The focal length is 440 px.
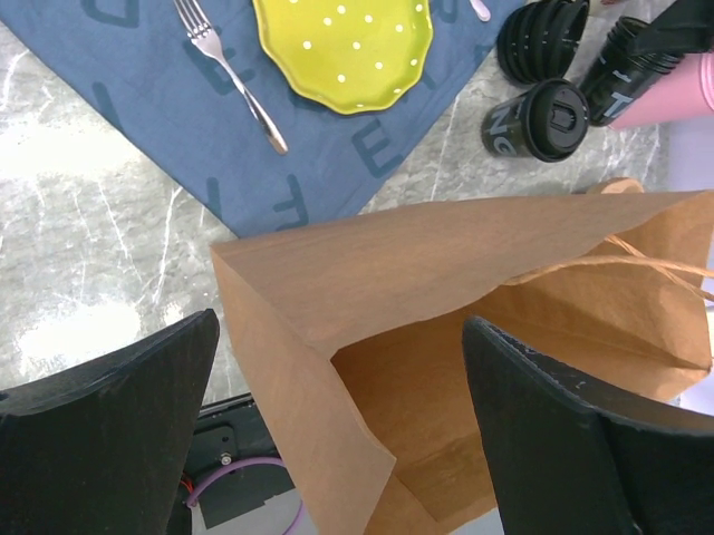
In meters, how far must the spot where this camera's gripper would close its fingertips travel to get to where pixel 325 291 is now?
0.093

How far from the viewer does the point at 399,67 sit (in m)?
0.481

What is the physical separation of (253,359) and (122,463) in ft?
0.827

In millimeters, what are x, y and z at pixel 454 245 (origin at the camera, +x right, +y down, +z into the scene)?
(65, -16, 285)

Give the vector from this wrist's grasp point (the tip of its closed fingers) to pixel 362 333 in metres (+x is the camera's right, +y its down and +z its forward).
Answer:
(0.009, 0.009, 0.032)

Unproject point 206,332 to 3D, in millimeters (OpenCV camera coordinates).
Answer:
(-48, 20, 139)

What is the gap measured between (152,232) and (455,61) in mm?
392

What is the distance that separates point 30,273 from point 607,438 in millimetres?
453

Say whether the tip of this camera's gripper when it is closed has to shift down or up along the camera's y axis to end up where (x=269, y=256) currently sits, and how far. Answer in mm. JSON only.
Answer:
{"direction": "up", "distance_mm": 28}

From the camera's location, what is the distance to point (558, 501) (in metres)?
0.078

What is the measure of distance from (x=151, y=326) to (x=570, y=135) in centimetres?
48.2

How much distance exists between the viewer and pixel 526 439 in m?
0.093

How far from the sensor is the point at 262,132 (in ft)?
1.432

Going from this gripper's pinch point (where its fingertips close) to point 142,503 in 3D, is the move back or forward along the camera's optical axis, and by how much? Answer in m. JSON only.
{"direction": "back", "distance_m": 0.051}

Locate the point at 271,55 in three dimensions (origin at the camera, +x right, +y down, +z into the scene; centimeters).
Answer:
(-8.0, -20.5, 41.3)

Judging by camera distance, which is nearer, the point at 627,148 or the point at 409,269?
the point at 409,269

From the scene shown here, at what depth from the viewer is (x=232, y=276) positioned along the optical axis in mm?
331

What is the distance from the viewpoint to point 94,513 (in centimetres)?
8.1

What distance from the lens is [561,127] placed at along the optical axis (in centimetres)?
46.6

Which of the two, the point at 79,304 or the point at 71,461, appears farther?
the point at 79,304

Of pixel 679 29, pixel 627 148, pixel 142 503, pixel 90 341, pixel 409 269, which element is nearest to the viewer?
pixel 142 503

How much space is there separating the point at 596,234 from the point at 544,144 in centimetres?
27.1

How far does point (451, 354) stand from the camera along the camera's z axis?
0.352 metres

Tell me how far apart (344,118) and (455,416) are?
1.088 ft

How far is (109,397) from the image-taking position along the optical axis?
0.085 m

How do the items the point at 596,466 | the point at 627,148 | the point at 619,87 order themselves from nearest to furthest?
the point at 596,466, the point at 619,87, the point at 627,148
